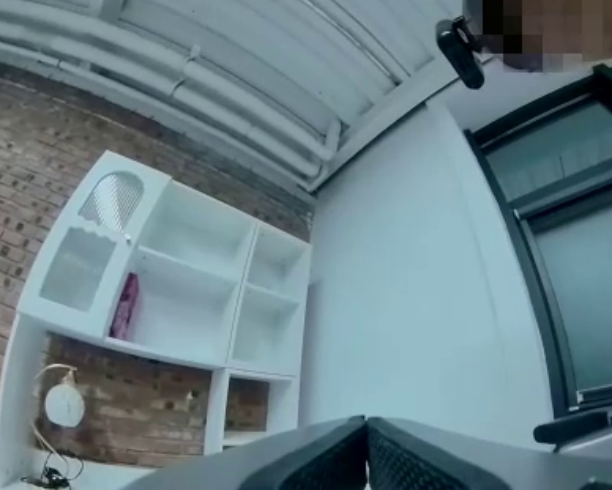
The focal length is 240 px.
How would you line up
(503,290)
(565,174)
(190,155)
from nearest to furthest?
(503,290), (565,174), (190,155)

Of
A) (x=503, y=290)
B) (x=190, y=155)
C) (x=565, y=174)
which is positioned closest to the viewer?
(x=503, y=290)

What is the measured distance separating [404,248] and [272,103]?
1450 millimetres

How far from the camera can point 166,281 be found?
39.71 inches

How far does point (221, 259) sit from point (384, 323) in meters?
0.847

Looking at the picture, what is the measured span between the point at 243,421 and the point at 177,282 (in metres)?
0.716

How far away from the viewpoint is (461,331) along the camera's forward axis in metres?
0.582

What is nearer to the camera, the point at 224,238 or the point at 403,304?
the point at 403,304

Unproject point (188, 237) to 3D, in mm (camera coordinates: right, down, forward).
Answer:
(-578, -51, 1185)

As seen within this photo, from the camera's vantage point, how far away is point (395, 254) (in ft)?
3.221

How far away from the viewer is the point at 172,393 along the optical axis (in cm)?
90.8

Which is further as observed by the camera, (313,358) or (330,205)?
(330,205)

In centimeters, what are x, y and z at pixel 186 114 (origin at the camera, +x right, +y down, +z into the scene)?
(-73.9, -80.3, 140.5)

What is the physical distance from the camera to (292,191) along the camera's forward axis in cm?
187.3

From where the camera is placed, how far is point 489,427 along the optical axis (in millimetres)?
378

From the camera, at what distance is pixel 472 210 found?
0.730 m

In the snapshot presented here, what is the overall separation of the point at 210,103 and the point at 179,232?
0.771 m

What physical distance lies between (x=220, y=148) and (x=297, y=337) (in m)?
1.338

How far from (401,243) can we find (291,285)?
590 millimetres

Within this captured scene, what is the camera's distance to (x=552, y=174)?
0.839 m

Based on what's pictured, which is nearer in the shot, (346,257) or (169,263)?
(169,263)

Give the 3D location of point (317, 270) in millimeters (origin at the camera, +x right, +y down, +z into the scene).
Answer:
(71, 155, 1490)

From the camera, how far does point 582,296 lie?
0.504 meters
